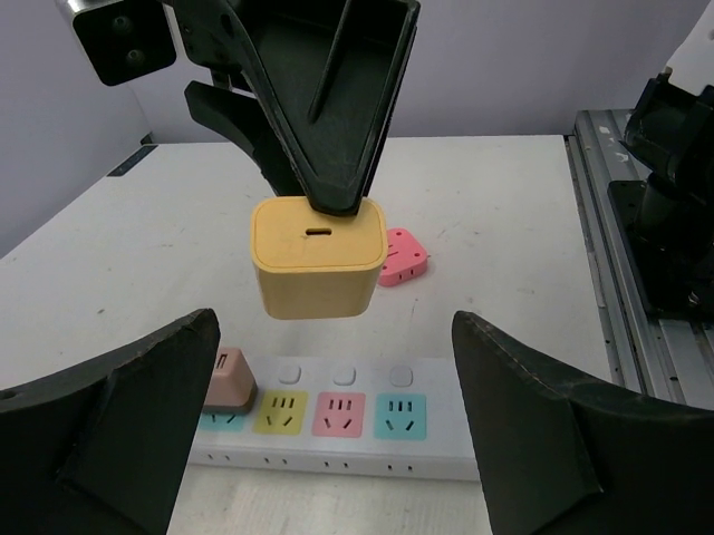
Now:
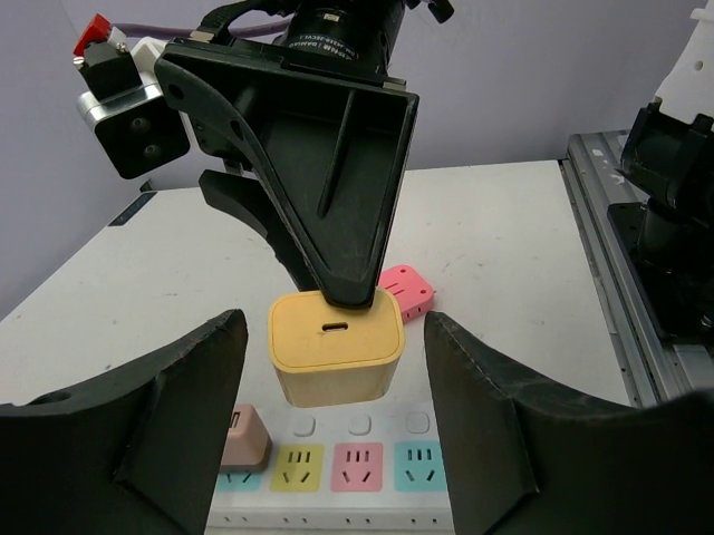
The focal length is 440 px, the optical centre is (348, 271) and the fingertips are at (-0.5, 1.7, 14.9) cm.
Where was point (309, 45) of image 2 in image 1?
out of view
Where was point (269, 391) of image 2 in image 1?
[257, 341]
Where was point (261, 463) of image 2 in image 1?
[246, 405]
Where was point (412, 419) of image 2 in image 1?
[396, 373]
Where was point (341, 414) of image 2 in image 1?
[327, 364]
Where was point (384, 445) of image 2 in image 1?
[366, 395]
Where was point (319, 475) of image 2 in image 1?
[301, 420]
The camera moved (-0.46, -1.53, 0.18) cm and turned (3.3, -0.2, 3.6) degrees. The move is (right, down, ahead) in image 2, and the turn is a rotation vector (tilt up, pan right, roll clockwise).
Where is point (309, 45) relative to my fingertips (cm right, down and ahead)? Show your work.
Match in image 1: out of view, so can't triangulate
Estimated depth ≈ 19.5 cm
Right of the camera = (x − centre x) × depth / focal length = (309 − 348) × 19.5 / 440 = -1.7 cm
Down from the camera = (y − centre y) × depth / focal length = (45 − 271) × 19.5 / 440 = -10.0 cm
Offset = (right, down, depth) − fingertips = (-1.7, -10.0, 19.5) − (-0.5, 1.7, 14.9) = (-1.2, -11.7, 4.6) cm
Between the fingers? no
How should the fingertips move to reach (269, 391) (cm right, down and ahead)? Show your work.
Match in image 1: (257, 341)
Lens distortion: small
Corrected for the turn = (257, 341) rotated by (-3.3, 0.2, -3.6) degrees = (263, 373)
Disparity in y = 373 − 391 = -18 px
Pixels from centre = 373 − 271 = 102 px
Depth = (focal length × move down − pixels from centre × move ahead) / disparity = (440 × (-1.53) − 102 × 0.18) / (-18) = (-673.2 − 18.36) / (-18) = -691.56 / (-18) = 38.4 cm
Right of the camera = (x − centre x) × depth / focal length = (269 − 348) × 38.4 / 440 = -6.9 cm
Down from the camera = (y − centre y) × depth / focal length = (391 − 271) × 38.4 / 440 = 10.5 cm
Offset = (right, down, depth) − fingertips = (-6.9, 10.5, 38.4) − (-0.5, 1.7, 14.9) = (-6.4, 8.8, 23.5) cm
Between the fingers? no
